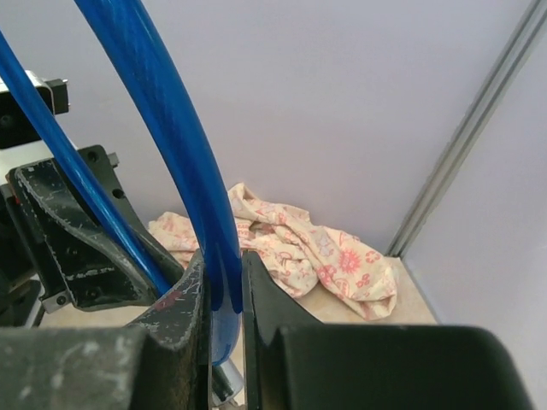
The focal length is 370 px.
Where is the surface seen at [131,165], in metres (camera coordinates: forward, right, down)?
(0.698, -0.277, -0.077)

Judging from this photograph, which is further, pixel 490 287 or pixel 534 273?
pixel 490 287

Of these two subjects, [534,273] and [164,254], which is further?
[534,273]

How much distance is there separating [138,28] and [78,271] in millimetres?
190

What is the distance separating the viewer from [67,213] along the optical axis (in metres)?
0.21

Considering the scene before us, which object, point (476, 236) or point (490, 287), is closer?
point (490, 287)

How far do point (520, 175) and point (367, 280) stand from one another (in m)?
0.31

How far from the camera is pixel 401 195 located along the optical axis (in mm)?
847

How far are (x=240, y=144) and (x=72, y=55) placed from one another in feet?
1.06

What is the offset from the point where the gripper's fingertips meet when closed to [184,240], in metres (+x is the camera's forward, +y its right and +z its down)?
(0.541, -0.154, 0.045)

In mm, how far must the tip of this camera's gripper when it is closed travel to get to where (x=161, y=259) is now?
75

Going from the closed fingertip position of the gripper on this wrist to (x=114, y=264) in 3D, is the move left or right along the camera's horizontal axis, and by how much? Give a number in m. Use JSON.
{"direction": "left", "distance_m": 0.079}

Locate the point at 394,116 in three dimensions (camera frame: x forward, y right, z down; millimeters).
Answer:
(729, 230, -170)

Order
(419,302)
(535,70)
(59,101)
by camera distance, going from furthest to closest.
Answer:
(419,302)
(535,70)
(59,101)

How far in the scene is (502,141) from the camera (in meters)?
0.70

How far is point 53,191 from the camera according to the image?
21.7 cm

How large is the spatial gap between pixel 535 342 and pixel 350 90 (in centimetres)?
50.2

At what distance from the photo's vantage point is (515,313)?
2.064 ft

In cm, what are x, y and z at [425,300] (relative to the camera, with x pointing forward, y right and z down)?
(80.2, 31.8, 20.1)

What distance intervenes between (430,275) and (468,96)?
1.223ft

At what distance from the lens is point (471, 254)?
0.73 meters

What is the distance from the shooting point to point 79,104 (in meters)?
0.61

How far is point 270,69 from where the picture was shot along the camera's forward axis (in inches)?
25.09

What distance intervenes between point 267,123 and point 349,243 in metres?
0.30

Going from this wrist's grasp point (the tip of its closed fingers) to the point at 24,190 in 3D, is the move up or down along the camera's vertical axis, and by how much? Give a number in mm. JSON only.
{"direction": "up", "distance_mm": 31}

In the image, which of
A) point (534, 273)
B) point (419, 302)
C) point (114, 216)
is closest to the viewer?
point (114, 216)

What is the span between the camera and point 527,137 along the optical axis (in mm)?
654
